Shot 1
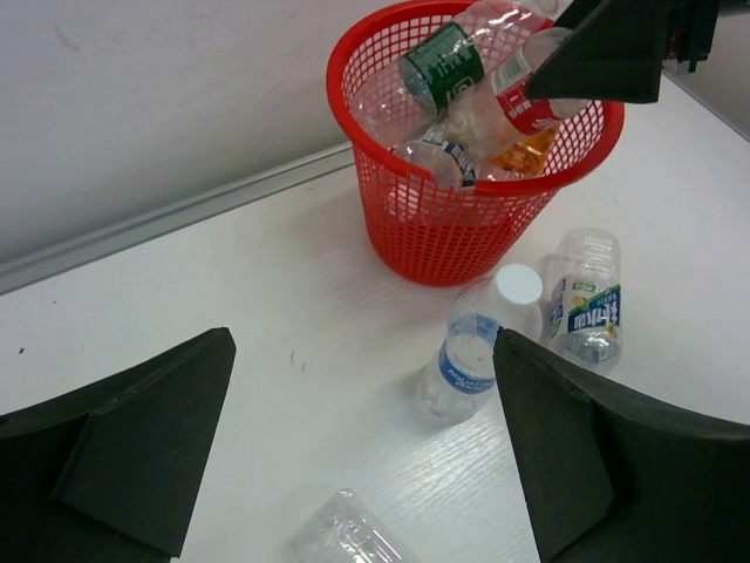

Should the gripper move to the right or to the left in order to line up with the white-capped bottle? right
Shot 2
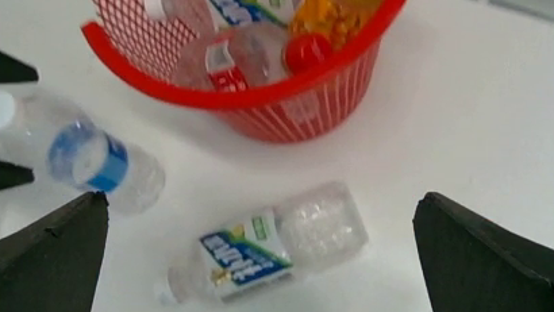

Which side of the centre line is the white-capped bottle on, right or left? left
